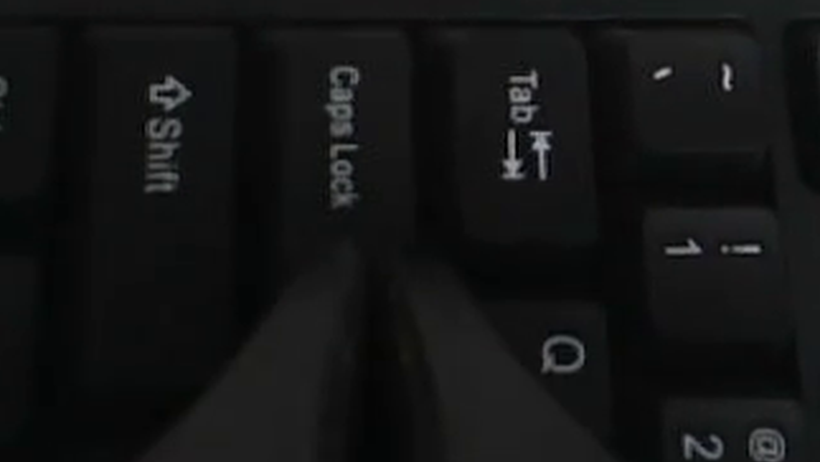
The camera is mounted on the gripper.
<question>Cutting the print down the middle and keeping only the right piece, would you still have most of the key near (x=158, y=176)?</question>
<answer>No</answer>
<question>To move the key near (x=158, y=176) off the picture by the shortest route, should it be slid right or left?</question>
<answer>Left</answer>
